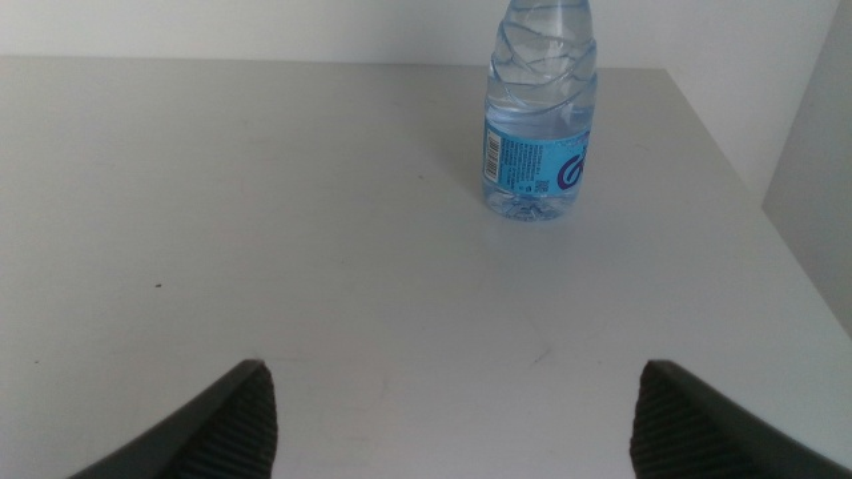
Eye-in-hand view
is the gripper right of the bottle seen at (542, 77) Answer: No.
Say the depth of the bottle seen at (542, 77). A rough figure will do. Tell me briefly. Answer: The z-distance from the camera to the bottle seen at (542, 77) is 33 centimeters.
